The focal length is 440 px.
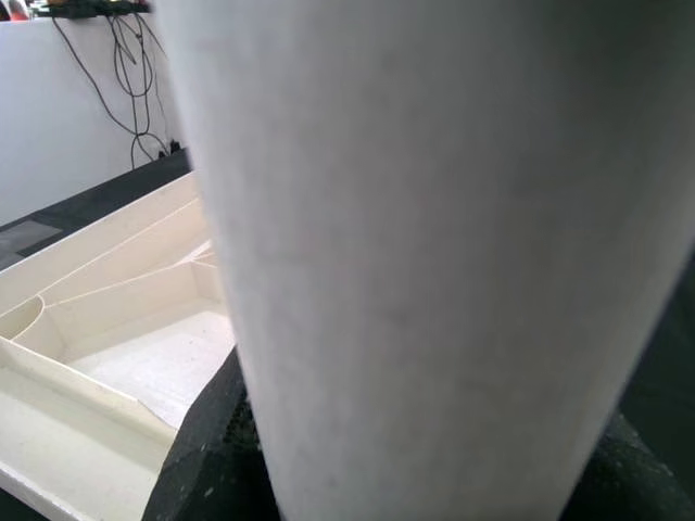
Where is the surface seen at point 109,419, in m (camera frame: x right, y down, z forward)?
(-0.106, 0.072, 0.195)

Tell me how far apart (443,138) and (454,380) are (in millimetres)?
28

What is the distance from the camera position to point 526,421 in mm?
55

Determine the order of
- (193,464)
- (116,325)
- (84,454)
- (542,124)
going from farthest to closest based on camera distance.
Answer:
(116,325) > (84,454) > (193,464) > (542,124)

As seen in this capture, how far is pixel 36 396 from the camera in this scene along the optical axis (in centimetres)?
20.6

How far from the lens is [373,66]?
0.128ft

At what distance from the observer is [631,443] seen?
0.064m

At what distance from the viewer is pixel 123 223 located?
31.6 cm

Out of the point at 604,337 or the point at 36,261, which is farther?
the point at 36,261

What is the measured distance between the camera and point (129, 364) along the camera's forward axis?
235 mm

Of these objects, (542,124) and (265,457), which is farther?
(265,457)

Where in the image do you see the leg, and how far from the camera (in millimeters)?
(413, 240), 45 millimeters

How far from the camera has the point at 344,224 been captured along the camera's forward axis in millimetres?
45

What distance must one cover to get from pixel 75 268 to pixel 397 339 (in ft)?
0.978

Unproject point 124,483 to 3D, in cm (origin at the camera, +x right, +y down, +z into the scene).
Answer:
(-8.7, 8.7, 17.0)

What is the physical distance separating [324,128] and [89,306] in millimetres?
265

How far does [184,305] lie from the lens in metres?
0.273
